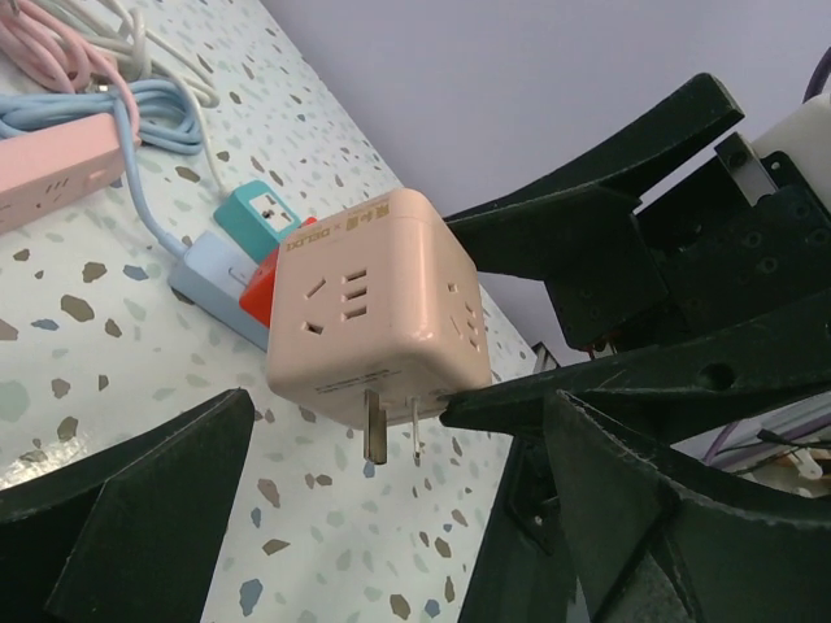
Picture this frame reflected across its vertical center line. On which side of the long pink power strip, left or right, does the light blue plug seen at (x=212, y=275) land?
left
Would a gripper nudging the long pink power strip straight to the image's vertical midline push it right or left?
right
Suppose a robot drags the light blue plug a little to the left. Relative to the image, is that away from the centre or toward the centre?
away from the centre
